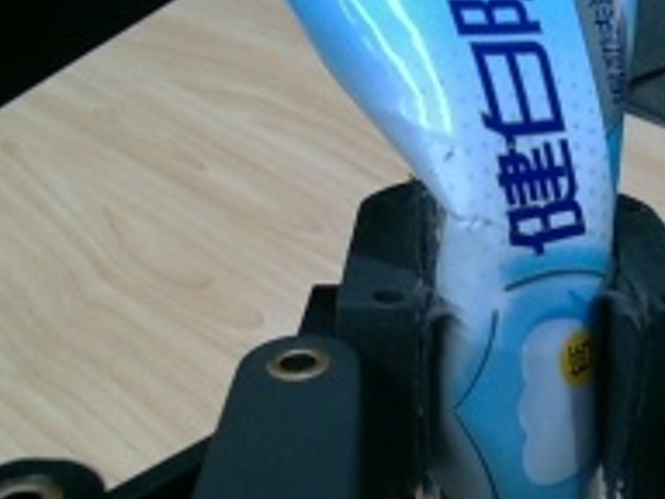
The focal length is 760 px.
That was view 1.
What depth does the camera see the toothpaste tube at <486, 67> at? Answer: 8.1cm
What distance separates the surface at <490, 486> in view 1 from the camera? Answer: 8.4cm
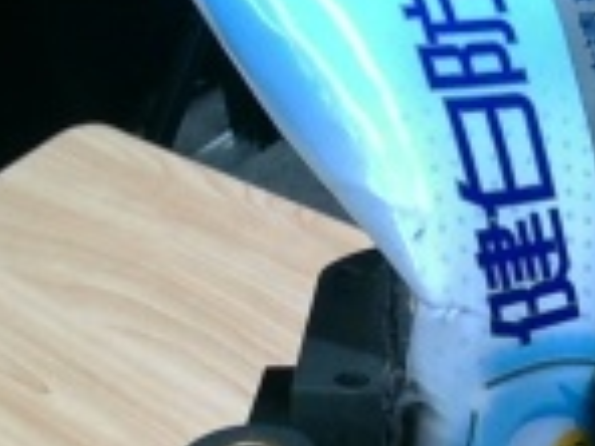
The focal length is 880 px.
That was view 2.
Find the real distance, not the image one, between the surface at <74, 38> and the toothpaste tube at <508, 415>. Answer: 124.5cm
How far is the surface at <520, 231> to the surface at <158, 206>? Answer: 47.8cm
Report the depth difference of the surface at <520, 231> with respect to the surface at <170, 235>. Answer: -44.3cm
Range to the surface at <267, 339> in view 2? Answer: 44.8cm
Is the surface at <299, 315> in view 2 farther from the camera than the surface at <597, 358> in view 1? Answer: Yes
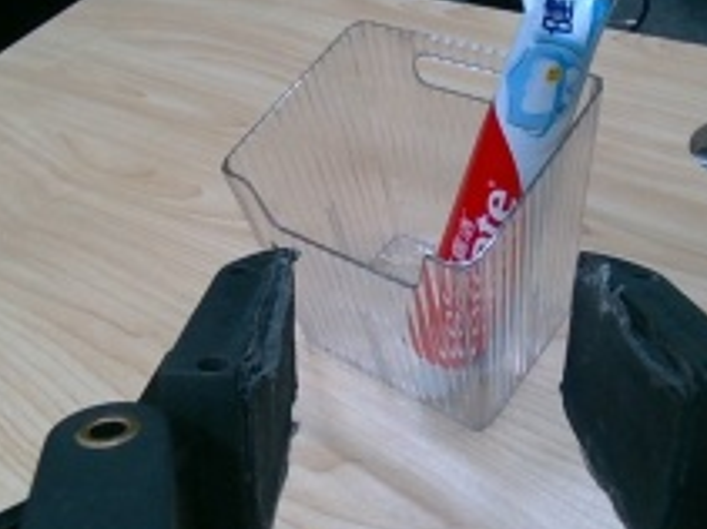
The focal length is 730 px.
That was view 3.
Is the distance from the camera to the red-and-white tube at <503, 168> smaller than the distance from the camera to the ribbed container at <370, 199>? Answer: Yes
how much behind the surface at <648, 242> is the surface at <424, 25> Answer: 17.1cm
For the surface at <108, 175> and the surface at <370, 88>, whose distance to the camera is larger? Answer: The surface at <108, 175>
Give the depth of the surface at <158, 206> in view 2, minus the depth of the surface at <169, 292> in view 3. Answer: 16.8cm
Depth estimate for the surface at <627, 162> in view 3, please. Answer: 38.0cm
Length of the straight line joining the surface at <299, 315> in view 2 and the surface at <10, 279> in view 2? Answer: 17.3cm
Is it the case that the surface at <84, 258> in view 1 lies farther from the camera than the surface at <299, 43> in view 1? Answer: No
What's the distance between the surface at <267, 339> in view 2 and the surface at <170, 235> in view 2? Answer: 10.8cm
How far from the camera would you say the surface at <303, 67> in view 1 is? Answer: 52.7cm
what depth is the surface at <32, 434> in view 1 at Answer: 37.5cm
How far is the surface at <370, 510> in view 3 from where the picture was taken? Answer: 27.8cm
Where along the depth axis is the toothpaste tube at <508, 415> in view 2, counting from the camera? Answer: 8.0cm
